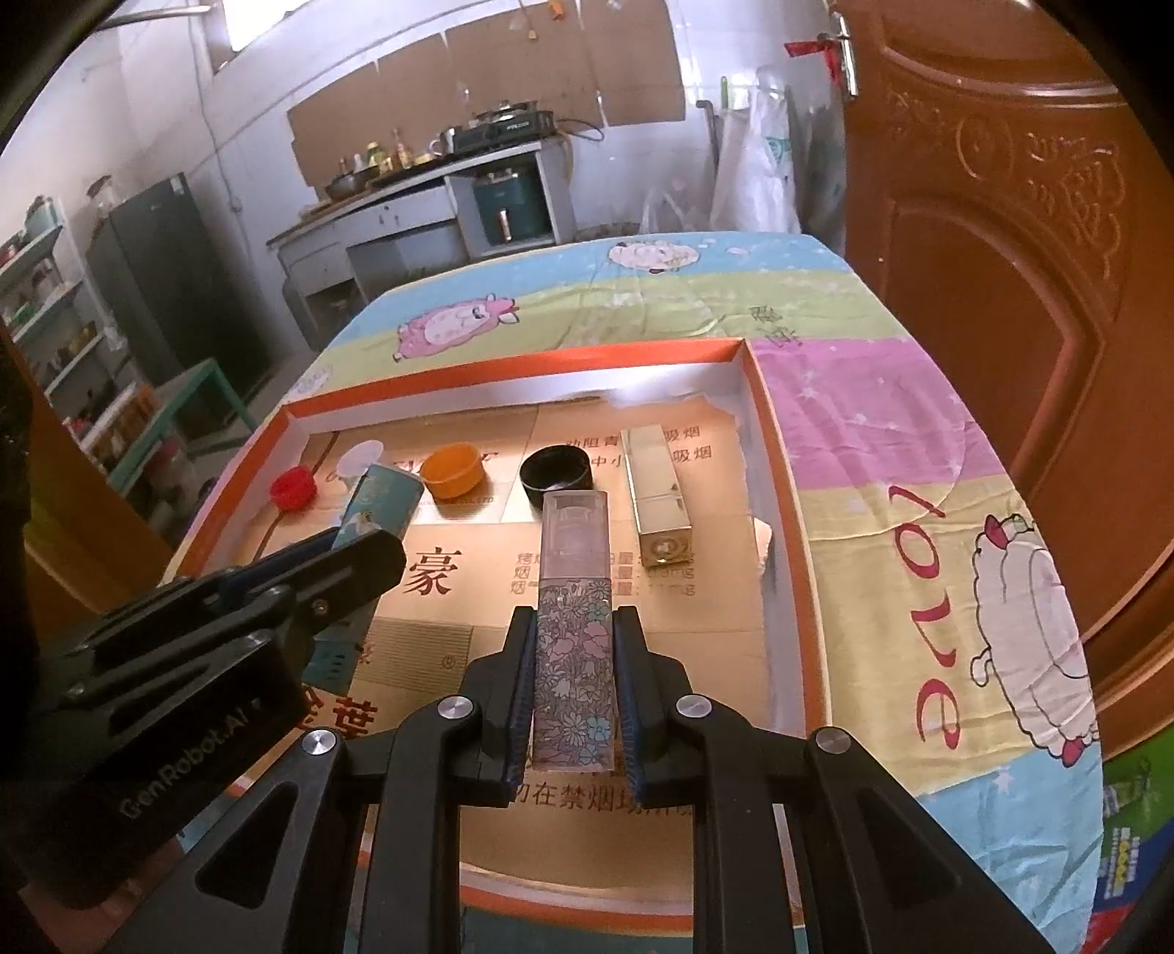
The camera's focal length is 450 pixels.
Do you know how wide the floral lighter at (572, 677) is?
Approx. 1.9 centimeters

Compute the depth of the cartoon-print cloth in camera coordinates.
Approx. 11.7 centimeters

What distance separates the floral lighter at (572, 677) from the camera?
Approx. 10.6 centimeters

